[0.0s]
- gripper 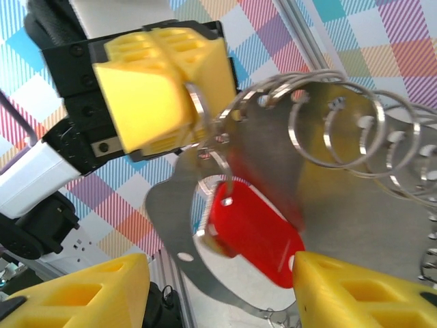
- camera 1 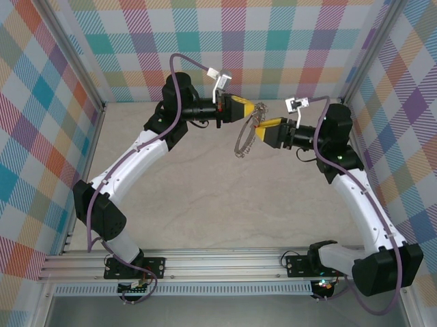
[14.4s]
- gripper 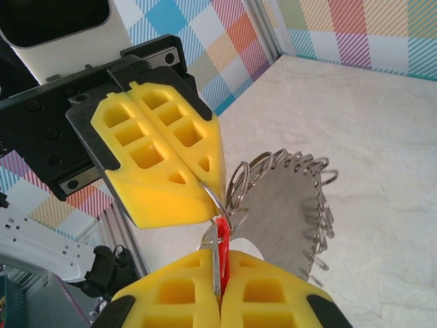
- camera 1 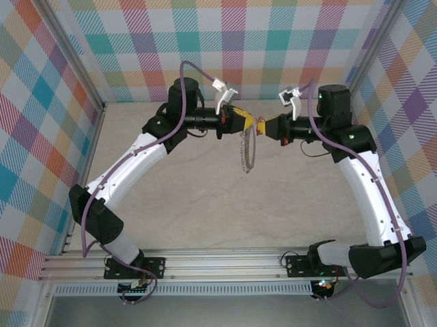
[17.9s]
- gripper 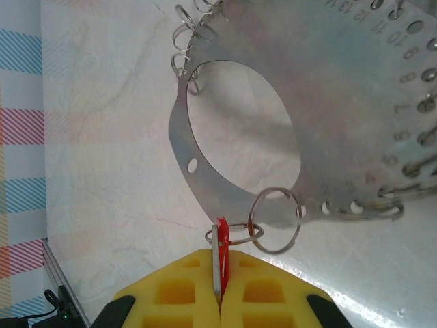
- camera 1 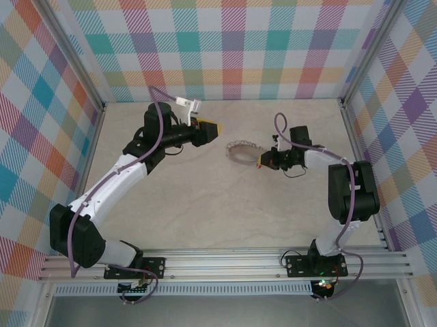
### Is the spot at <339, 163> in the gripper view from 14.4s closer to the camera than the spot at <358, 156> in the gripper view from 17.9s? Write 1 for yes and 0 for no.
0

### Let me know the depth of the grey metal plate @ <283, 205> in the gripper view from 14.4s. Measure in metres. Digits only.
0.150

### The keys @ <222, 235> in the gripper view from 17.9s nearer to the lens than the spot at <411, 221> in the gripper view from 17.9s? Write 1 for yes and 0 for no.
1

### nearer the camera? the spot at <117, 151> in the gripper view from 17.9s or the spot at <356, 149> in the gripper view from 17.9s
spot at <356, 149> in the gripper view from 17.9s

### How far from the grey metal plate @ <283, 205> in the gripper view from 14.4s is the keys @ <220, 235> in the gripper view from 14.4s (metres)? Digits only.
0.076

